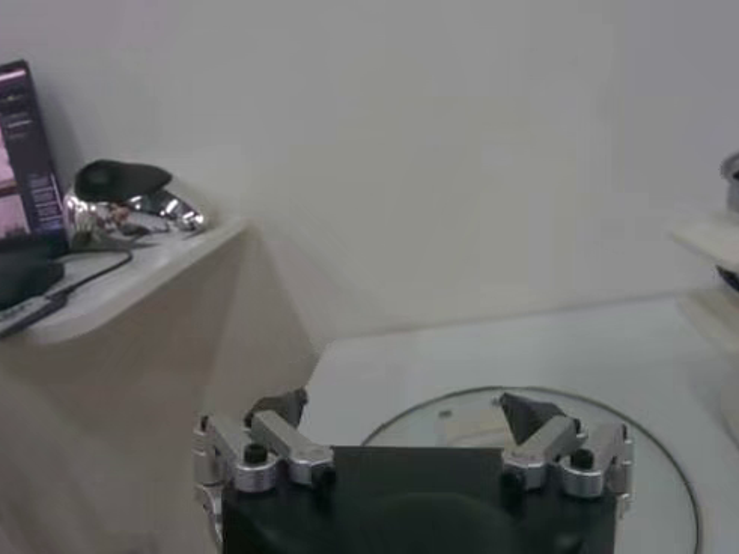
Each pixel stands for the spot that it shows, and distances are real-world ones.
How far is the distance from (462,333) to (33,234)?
0.620m

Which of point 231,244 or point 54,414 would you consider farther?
point 54,414

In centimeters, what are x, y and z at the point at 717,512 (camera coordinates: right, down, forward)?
(24.7, 16.7, 33.8)

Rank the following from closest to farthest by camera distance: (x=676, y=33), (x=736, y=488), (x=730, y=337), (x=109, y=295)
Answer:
(x=730, y=337), (x=736, y=488), (x=109, y=295), (x=676, y=33)

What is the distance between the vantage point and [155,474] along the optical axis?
0.907 meters

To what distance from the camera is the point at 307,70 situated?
621mm

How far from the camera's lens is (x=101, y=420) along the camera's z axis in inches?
34.73

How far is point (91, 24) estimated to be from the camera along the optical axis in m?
0.651

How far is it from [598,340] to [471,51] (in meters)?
0.373

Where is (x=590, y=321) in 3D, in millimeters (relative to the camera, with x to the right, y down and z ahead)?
(281, 56, 618)

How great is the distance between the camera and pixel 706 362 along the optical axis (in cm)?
49.4

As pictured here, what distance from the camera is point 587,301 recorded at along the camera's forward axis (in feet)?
2.159

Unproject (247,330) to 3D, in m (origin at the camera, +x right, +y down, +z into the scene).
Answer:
(-0.187, 0.082, 0.769)

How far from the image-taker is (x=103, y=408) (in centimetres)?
87.2

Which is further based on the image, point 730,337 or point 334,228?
point 334,228

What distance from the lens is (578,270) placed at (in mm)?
646

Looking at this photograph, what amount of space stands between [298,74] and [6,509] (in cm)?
103.4

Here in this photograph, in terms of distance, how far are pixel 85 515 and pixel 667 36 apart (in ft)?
4.052

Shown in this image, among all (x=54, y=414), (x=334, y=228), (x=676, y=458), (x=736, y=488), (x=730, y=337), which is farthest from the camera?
(x=54, y=414)

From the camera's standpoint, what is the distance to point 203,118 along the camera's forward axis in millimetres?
666

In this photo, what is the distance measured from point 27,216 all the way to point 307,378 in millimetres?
463

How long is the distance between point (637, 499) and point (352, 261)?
0.446 m

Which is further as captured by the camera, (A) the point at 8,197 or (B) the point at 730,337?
(A) the point at 8,197
